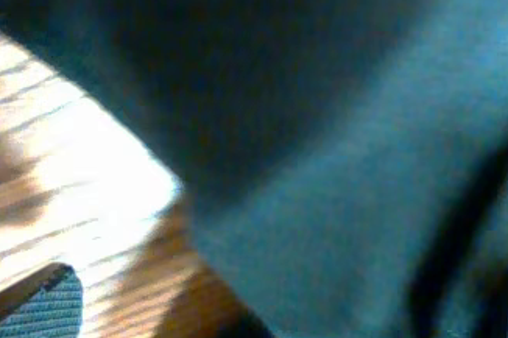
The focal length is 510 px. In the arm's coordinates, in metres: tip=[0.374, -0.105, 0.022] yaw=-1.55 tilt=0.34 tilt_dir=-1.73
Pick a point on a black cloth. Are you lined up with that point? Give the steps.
Black cloth: at (396, 24)
Spot straight below the gripper: (278, 253)
Offset right in the image ≈ 0.022 m
Offset up in the image ≈ 0.047 m
Image right, in the arm's axes = (cos(yaw), sin(yaw)) = (cos(-1.55), sin(-1.55)) = (0.021, -1.000)
Image up, in the arm's axes = (-sin(yaw), cos(yaw)) = (1.000, 0.021)
Move = offset right × image right + offset up × image up = 0.022 × (0.021, -1.000) + 0.047 × (1.000, 0.021) = (0.047, -0.021) m
Target = tip + move = (0.374, -0.105) + (0.047, -0.021) = (0.421, -0.126) m
Length of the move = √(0.047² + (-0.021)²) = 0.051 m
Lined up (within 0.02 m)? 0.051 ≥ 0.02, so no
